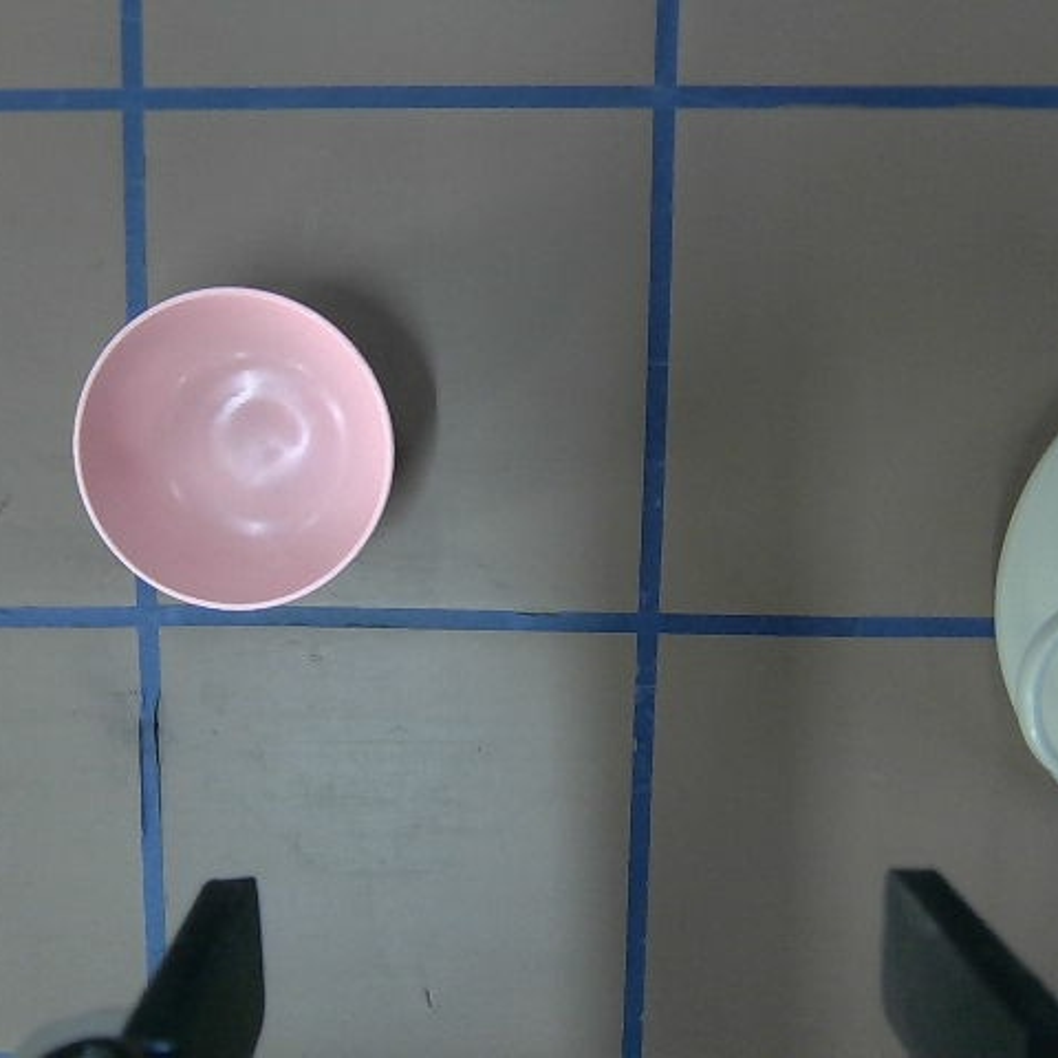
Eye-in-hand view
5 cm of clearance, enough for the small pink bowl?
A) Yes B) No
B)
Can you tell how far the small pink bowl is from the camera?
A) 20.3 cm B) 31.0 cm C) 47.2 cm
C)
